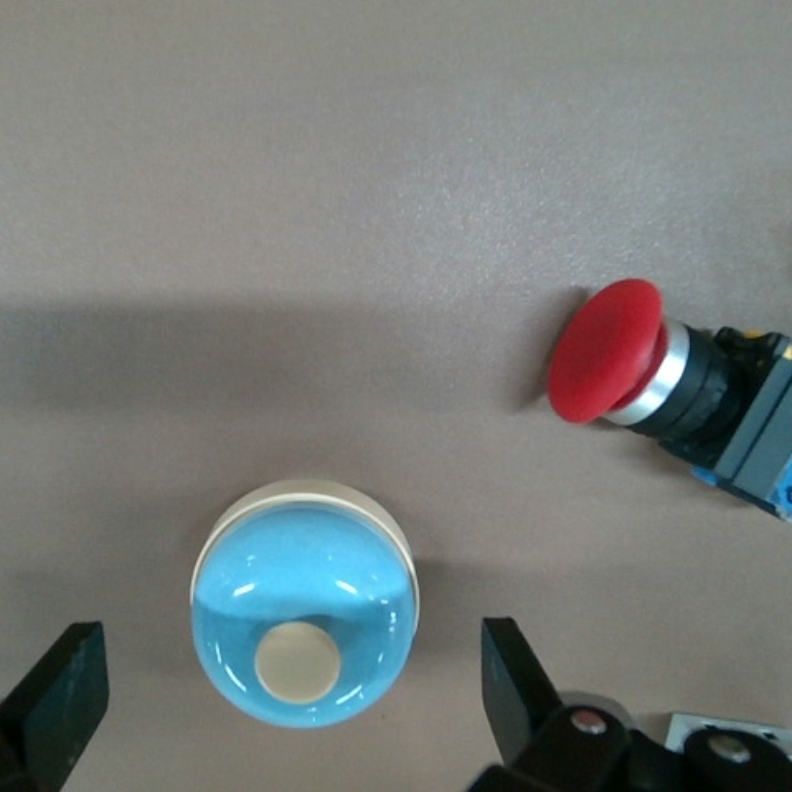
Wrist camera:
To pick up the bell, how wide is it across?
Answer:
5.7 cm
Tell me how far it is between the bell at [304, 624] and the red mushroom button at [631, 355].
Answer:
9.7 cm
